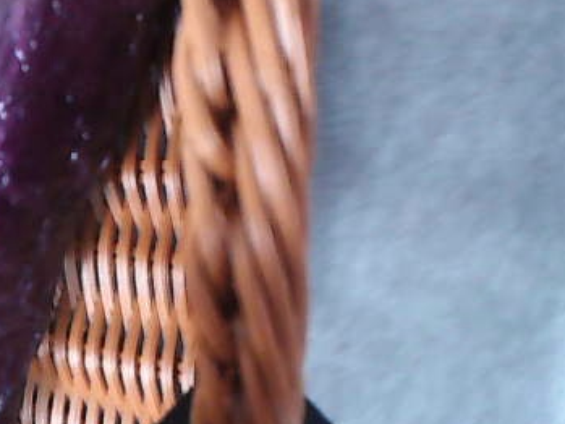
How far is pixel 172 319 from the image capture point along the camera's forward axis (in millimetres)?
158

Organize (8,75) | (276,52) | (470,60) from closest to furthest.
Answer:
(276,52)
(8,75)
(470,60)

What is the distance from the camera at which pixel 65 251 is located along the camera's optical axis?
0.154 metres

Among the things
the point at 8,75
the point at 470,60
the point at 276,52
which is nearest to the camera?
the point at 276,52

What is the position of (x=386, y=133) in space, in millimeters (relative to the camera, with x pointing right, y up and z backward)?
(22, 17, -159)

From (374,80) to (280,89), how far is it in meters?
0.081

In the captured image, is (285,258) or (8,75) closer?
(285,258)

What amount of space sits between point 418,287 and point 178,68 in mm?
91

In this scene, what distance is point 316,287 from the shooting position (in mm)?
169

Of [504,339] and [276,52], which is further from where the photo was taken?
[504,339]

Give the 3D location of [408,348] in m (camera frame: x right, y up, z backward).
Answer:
(0.028, -0.031, -0.165)

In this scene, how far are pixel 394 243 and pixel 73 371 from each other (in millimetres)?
81

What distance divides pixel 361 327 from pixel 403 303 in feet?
0.038

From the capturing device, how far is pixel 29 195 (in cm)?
13.7

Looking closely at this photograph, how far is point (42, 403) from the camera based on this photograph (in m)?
0.175

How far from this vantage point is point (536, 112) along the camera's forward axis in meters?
0.149

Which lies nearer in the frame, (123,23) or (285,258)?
(285,258)

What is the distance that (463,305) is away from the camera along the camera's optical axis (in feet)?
0.522

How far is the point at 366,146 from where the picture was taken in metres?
0.160

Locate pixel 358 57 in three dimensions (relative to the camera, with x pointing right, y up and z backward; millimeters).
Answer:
(16, 33, -158)

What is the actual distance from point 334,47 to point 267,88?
0.082 meters

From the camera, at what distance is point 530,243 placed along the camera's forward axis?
15.3 cm

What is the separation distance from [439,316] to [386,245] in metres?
0.019
